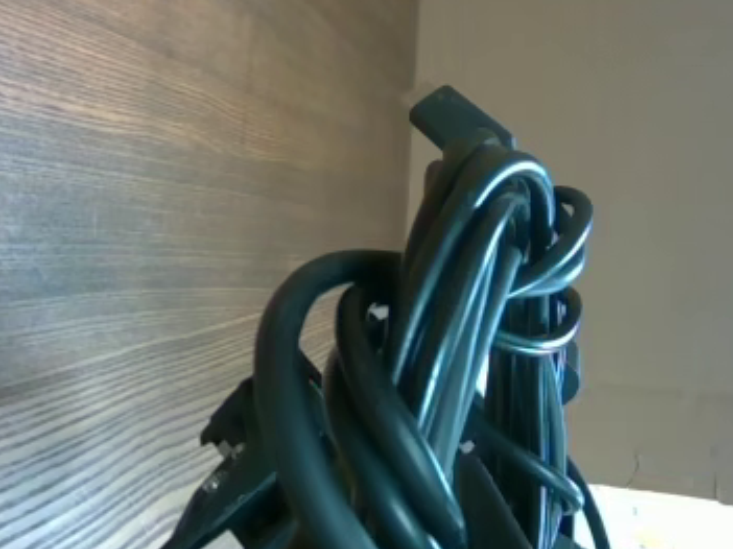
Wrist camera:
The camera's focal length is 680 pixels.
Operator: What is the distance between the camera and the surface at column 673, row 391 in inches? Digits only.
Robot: 33.9
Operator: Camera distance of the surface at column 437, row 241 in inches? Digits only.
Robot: 3.6
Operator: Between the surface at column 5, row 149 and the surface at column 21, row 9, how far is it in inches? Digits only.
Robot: 2.4
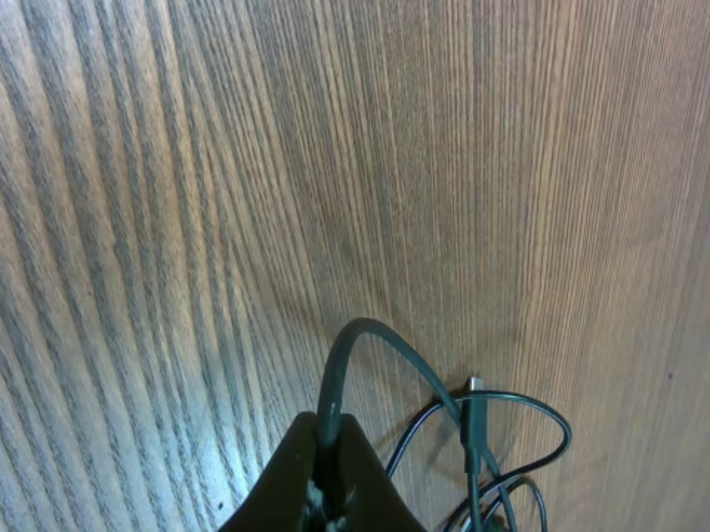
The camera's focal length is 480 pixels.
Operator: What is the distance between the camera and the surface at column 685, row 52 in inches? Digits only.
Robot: 8.3
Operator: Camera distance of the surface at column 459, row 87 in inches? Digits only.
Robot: 6.2
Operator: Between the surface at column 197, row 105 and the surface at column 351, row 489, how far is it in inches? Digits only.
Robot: 3.8
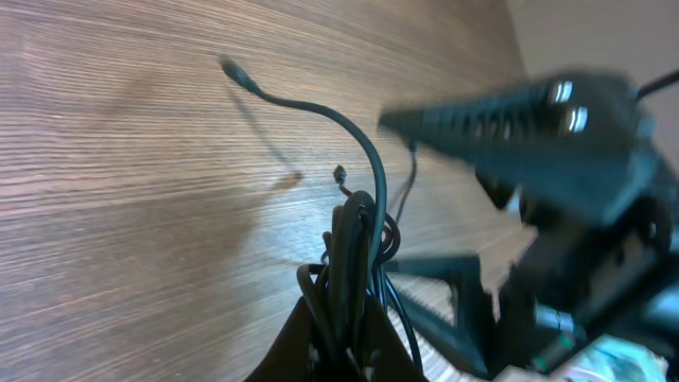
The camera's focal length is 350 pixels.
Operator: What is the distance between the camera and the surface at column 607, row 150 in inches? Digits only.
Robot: 3.6
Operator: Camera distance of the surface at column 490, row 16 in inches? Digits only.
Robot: 28.1
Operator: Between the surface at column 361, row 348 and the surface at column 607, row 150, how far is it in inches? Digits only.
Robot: 3.3
